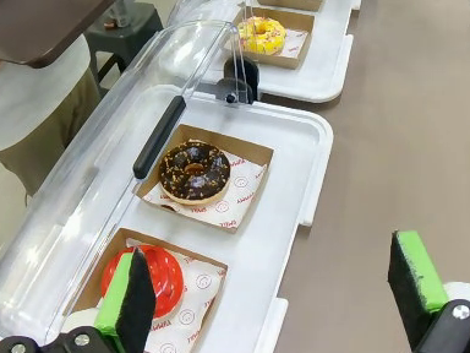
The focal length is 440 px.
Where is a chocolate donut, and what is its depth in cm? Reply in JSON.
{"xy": [195, 170], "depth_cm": 56.2}
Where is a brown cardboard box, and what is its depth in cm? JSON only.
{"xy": [249, 151], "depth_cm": 59.4}
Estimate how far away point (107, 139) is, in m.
0.414
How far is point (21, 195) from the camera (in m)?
1.672
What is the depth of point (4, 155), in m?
0.857
